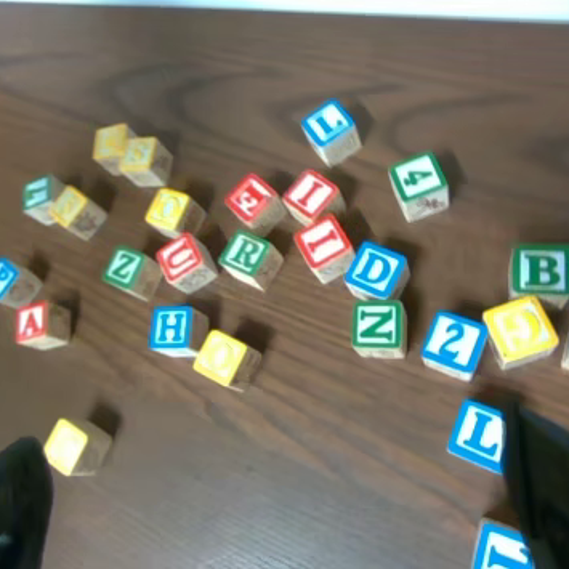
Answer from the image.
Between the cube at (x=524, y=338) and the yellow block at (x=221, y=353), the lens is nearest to the cube.
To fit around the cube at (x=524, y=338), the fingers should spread 0.032 m.
